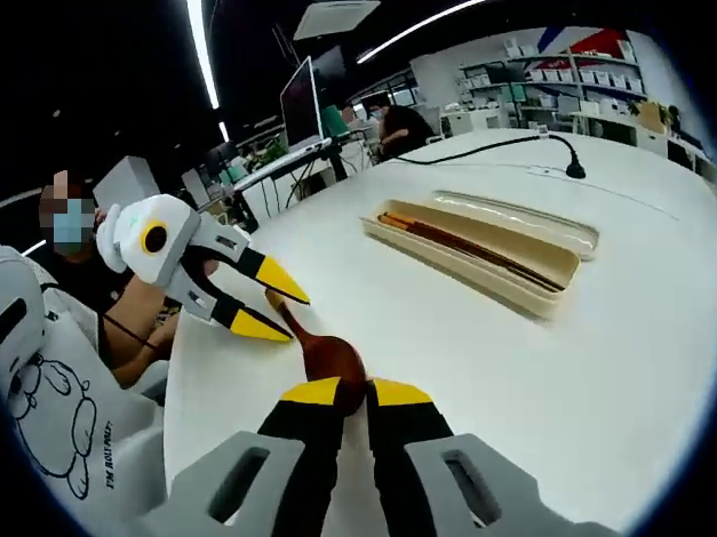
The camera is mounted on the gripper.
- The spot at x=435, y=431 and the spot at x=457, y=354: which is further from the camera?
= spot at x=457, y=354
- I want to know how far the spot at x=452, y=209 is from the camera. In meters, please.
= 0.268
- For the spot at x=433, y=265 and the spot at x=540, y=349, whose distance to the camera is larger?
= spot at x=433, y=265
- What distance separates the spot at x=459, y=377 from the camera, in meters?
= 0.111
- Compute the depth of the spot at x=329, y=306 in camera coordinates. In meters, please.
= 0.200
- How much distance lies between the spot at x=433, y=265 and the spot at x=329, y=306, point to point, in meters?
= 0.094
